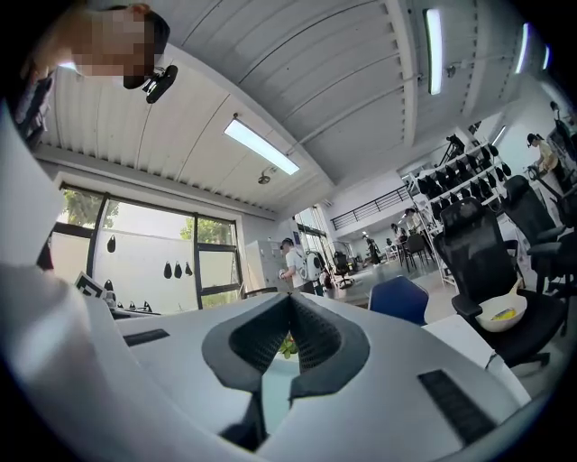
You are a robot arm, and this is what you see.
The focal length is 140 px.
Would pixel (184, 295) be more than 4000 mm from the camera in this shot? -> no
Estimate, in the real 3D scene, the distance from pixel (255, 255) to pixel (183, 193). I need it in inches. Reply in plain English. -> The segment joining pixel (255, 255) and pixel (183, 193) has a length of 69.7 in.
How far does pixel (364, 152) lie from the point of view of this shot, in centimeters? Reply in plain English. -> The camera is separated from pixel (364, 152) by 244.2 cm.
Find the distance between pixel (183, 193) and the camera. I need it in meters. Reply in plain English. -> The camera sees pixel (183, 193) at a depth of 2.047 m.
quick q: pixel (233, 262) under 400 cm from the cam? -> yes
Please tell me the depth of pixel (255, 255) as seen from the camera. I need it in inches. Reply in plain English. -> The z-distance from the camera to pixel (255, 255) is 100.2 in.
